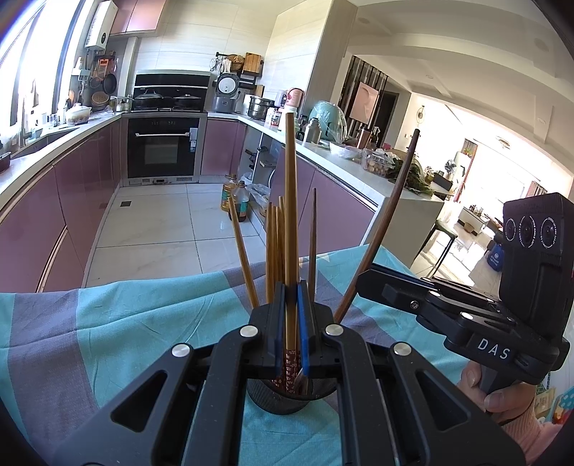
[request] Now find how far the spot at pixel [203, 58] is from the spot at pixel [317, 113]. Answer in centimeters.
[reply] Straight line: 159.9 cm.
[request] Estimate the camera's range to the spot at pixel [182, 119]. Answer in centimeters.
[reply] It's 171.2 cm away.
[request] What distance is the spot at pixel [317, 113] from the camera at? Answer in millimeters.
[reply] The spot at pixel [317, 113] sits about 1474 mm away.
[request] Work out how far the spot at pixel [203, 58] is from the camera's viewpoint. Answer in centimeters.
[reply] 176.7 cm or so.
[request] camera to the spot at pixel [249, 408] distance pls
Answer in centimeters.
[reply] Roughly 18.0 cm from the viewpoint.
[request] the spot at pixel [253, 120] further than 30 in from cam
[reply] Yes
